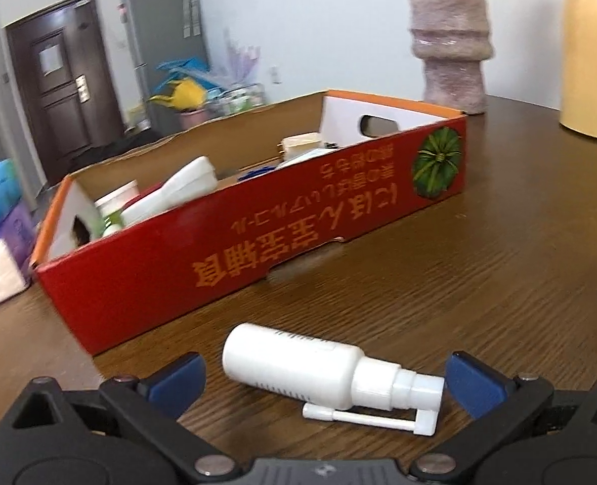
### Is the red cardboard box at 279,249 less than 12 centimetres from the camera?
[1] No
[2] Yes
1

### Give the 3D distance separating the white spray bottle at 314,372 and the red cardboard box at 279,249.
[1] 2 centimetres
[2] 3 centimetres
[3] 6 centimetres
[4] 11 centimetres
4

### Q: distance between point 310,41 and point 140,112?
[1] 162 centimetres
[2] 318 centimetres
2

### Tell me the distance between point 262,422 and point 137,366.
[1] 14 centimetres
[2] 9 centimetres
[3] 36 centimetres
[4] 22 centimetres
2

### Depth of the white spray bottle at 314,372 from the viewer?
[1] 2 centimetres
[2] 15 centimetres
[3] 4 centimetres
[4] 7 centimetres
2

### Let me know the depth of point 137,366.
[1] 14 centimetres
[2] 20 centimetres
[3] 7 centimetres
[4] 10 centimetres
2

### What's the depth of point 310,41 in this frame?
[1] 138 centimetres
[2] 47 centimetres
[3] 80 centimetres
1

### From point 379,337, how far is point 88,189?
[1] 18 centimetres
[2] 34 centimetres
2

